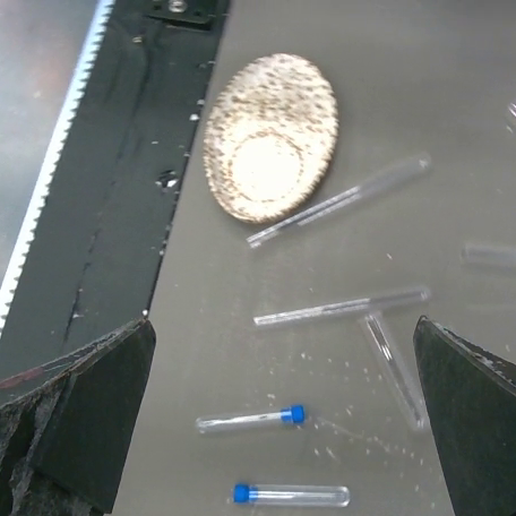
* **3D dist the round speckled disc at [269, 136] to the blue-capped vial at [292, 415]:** 9.6 inches
